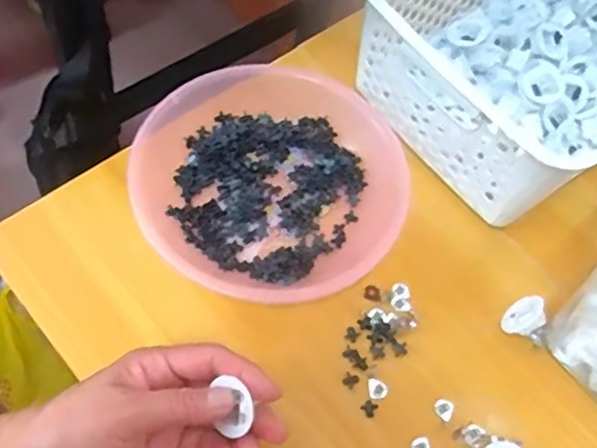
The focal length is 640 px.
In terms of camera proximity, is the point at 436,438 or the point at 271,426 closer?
the point at 271,426

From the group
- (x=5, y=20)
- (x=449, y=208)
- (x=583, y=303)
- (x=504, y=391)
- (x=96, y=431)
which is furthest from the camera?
(x=5, y=20)

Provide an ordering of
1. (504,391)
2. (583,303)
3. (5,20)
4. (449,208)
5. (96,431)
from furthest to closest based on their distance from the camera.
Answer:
(5,20), (449,208), (504,391), (583,303), (96,431)

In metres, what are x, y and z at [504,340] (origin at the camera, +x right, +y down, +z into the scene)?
(0.143, 0.081, 0.443)

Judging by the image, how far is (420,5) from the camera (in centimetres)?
52.5

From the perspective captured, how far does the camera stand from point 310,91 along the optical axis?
503 millimetres

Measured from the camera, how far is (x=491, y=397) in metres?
0.42

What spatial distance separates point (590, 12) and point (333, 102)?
26.9 cm

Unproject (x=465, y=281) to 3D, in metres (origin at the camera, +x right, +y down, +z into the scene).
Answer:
(0.121, 0.042, 0.459)

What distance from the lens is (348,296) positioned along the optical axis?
441mm

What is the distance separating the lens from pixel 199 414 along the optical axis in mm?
339

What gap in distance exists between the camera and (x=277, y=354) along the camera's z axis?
0.41 meters

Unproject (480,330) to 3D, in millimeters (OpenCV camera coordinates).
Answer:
(127, 74, 444)

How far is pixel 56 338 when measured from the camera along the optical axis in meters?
0.45

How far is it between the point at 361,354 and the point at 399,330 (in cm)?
3.2

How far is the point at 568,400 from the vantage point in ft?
1.43

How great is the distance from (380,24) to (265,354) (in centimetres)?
24.7

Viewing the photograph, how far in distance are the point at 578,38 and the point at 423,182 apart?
0.21 meters

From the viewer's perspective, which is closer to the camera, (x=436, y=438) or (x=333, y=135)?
(x=436, y=438)

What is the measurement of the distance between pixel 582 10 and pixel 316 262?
360 mm

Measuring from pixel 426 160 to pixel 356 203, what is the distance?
0.07 m

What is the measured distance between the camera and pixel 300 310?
0.43m

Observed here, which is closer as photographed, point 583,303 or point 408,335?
point 583,303
